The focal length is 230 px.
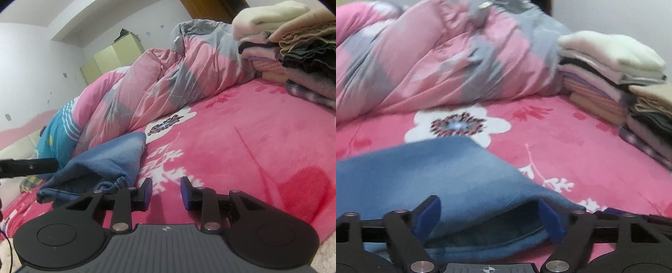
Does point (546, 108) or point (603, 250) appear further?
point (546, 108)

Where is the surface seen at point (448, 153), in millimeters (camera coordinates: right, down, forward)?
(-76, 23, 313)

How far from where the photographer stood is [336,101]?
1.468ft

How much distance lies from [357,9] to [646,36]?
1.57 m

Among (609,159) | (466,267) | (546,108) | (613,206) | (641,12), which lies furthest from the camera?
(641,12)

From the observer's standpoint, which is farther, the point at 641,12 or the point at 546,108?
the point at 641,12

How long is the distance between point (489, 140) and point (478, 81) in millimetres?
214

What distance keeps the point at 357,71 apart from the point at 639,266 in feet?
2.02

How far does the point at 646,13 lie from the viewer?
114.9cm

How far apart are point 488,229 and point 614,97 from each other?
467mm

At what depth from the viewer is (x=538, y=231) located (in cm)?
20.9

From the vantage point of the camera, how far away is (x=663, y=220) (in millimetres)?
217

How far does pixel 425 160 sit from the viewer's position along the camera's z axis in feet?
0.94

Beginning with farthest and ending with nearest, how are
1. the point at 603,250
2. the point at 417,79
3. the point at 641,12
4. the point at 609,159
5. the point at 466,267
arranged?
the point at 641,12
the point at 417,79
the point at 609,159
the point at 603,250
the point at 466,267

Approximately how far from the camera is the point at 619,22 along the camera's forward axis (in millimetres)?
1359

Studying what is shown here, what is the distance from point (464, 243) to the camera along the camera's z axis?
0.18 meters

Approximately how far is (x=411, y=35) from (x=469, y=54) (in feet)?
0.58

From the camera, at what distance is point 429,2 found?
2.082 feet

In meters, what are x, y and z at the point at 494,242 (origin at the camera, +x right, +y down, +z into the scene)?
(-0.008, 0.097, 0.195)

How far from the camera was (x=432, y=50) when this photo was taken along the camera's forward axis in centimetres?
64.8

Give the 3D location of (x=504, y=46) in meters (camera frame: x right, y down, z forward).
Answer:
(0.005, -0.266, 0.653)

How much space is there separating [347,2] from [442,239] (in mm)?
2179

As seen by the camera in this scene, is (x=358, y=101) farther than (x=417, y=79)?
No
